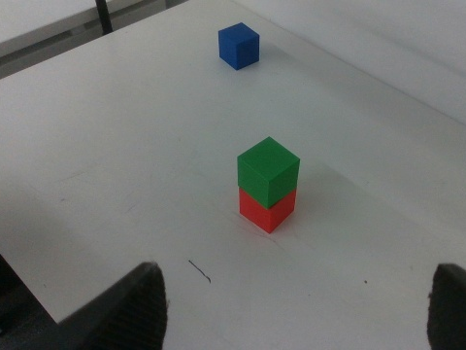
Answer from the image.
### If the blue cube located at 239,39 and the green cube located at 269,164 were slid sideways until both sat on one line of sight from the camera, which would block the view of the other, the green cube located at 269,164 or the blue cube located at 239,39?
the green cube

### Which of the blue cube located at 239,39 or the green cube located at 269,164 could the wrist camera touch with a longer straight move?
the blue cube

